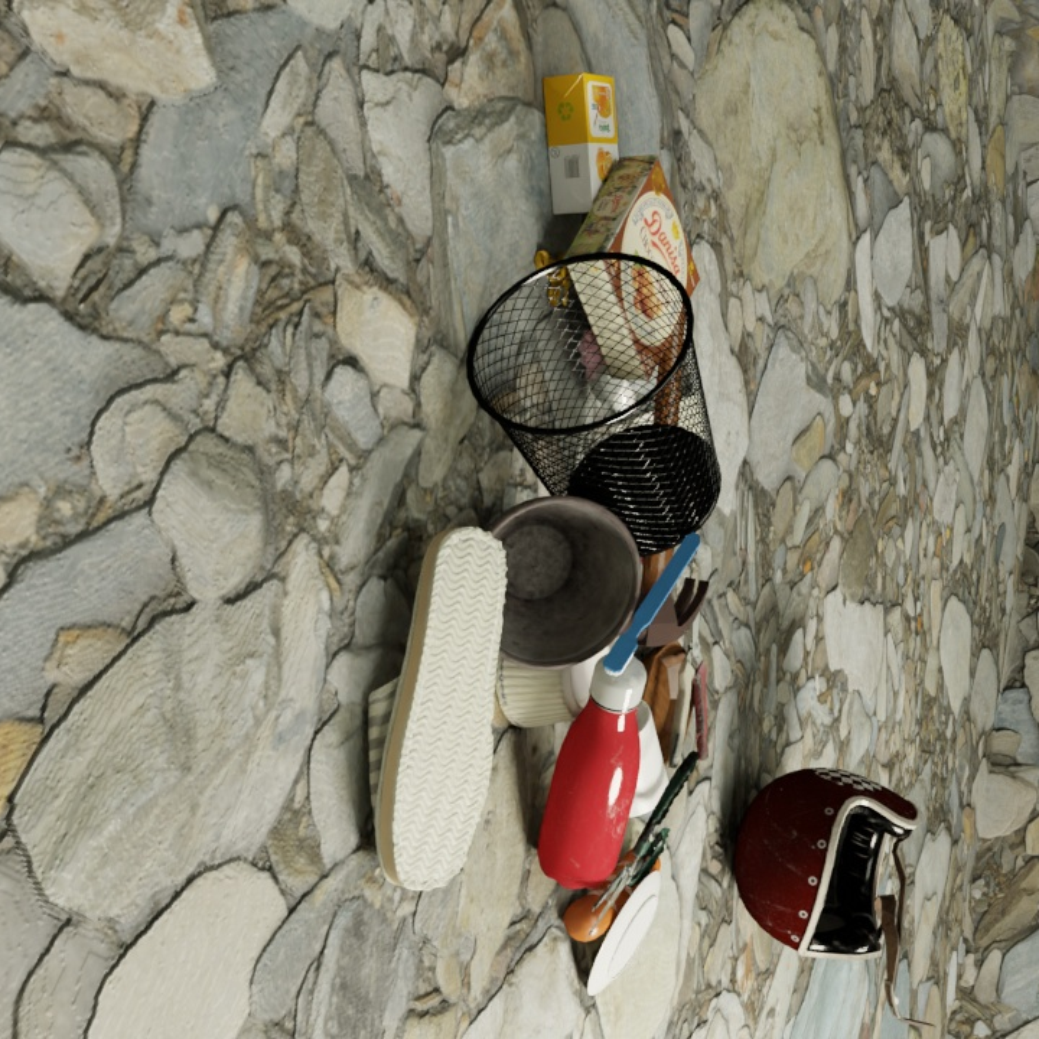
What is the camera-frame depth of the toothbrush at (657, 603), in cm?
109.5
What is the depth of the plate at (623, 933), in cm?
130.2
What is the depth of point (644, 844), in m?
1.22
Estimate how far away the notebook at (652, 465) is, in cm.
138.9
